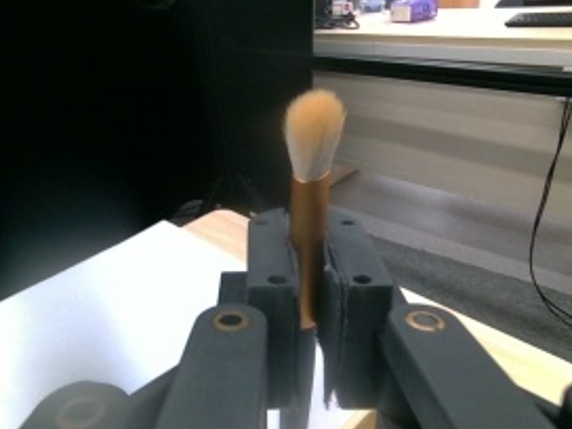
Say which is nearer to the lens: point (x=64, y=135) or point (x=106, y=377).
Point (x=106, y=377)
I want to know how far point (x=453, y=93) is from point (x=64, y=135).
Approximately 1097 mm
What's the distance from my viewpoint to point (x=554, y=350)?
Approximately 1268 mm
How much is the distance from point (x=24, y=213) to point (x=106, y=377)?
Approximately 841 mm
I want to know how far point (x=24, y=213) is from the camera.
Approximately 1076 mm
